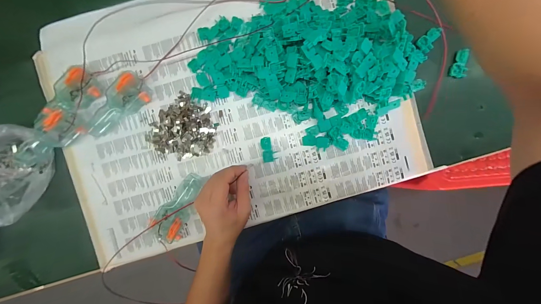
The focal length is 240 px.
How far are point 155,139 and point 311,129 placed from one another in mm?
270

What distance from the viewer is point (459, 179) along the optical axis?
0.65 metres

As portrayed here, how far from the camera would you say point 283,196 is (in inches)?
16.65

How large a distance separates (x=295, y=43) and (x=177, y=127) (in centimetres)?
24.1

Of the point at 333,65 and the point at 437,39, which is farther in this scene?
the point at 437,39

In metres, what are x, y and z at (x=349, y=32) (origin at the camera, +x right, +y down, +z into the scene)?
(0.124, -0.188, 0.376)

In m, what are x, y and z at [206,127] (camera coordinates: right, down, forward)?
(-0.111, -0.043, 0.413)

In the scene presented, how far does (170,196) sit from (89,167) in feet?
0.49

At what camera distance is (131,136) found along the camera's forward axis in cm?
41.9

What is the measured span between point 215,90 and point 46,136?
28.3cm

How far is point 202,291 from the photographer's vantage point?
0.39m

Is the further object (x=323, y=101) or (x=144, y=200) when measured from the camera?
(x=144, y=200)

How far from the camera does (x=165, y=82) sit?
41.8cm

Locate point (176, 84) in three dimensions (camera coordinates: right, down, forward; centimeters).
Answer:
(-16.4, -11.7, 41.7)

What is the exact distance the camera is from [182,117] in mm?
405

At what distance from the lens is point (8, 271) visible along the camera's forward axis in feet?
1.42

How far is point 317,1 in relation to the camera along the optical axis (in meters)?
0.41

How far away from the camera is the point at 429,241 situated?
1080 mm

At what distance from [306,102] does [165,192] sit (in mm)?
290

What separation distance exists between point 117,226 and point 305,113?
0.39 meters

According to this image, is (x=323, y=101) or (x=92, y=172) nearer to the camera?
(x=323, y=101)
